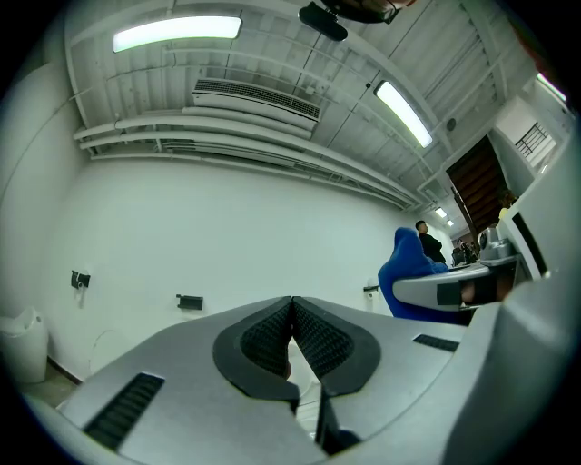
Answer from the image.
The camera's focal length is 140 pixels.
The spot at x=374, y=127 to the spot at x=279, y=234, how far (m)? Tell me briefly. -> Looks like 2.10 meters.
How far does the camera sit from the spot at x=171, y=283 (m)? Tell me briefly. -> Approximately 0.83 meters.
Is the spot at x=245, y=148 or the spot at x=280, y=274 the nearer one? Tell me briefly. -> The spot at x=280, y=274, by the look of it.
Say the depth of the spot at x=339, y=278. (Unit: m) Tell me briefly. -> Depth: 1.41 meters.
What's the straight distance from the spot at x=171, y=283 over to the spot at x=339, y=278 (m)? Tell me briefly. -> 1.58 meters or so.
